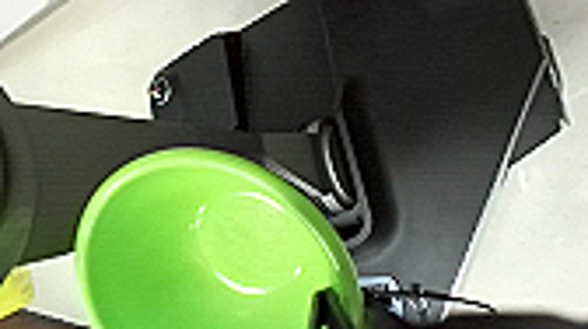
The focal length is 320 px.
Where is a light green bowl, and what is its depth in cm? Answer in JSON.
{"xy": [218, 239], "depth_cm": 18.1}
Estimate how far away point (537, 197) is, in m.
0.586
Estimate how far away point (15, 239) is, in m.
0.157
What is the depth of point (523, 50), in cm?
34.4
